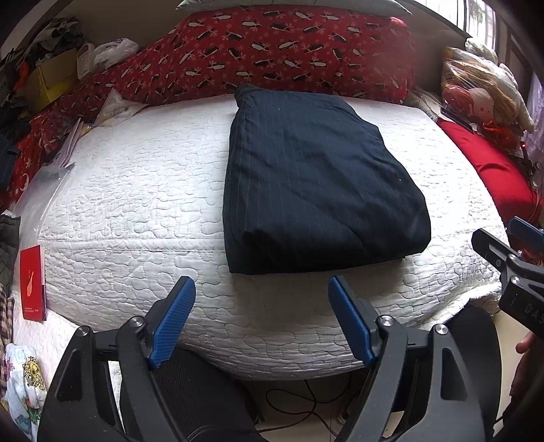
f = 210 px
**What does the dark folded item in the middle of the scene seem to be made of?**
It seems to be made of woven fabric.

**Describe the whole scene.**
A dark folded piece of cloth lies on a pale quilted surface, with red patterned fabric along the back. Various bags and cloth items are piled around the sides. Black gripper arms with blue-grey tips reach in from the bottom of the view.

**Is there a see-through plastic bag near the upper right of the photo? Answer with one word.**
Yes

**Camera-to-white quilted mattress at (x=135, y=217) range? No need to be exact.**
24 cm

